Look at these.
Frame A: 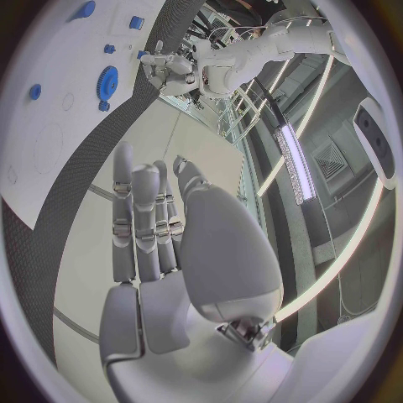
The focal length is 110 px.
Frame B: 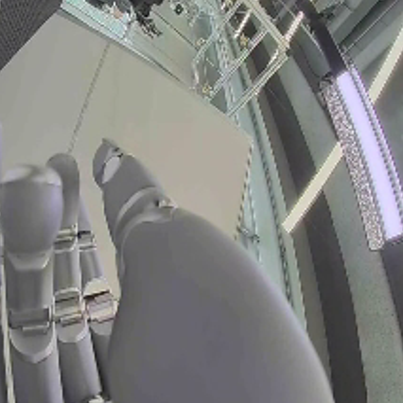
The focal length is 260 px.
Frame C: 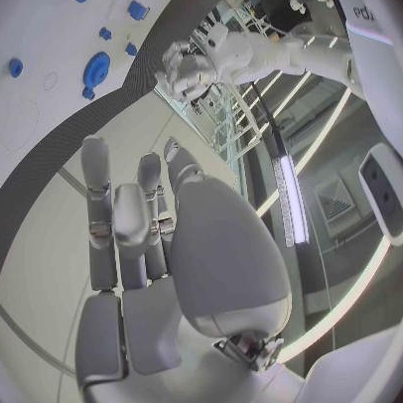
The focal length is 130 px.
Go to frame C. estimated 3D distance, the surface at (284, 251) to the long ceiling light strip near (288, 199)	1.644 metres.
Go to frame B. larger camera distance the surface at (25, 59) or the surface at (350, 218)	The surface at (350, 218).
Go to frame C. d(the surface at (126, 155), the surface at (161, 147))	0.328 metres.
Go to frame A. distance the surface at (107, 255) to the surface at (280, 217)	2.565 metres.
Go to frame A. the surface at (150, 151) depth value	1.104 metres.
